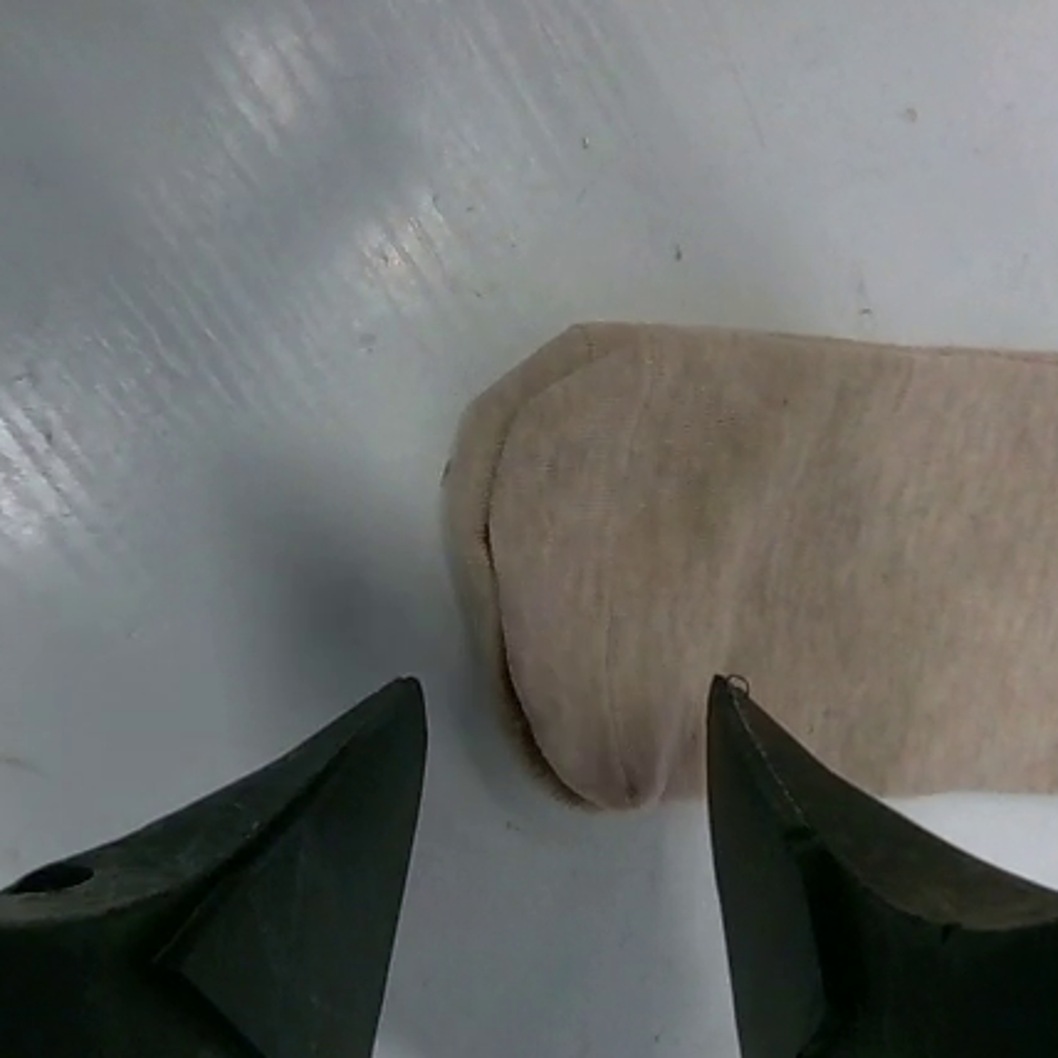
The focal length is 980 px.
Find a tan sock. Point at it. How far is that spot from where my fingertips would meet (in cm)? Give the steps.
Where the fingertips would meet: pixel (561, 709), depth ~ 14.9 cm
Tan sock: pixel (990, 569), depth ~ 18.4 cm
Forward = object depth - fingertip depth = 18.4 - 14.9 = 3.5 cm
Right of the fingertips ~ 8.0 cm
Down from the fingertips ~ -2.2 cm
Total distance = sqrt(forward**2 + right**2 + down**2) = sqrt(3.5**2 + 8.0**2 + (-2.2)**2) = 9.0 cm
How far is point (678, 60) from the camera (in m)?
0.15
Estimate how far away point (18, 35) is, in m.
0.13
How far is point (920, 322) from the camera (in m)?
0.17
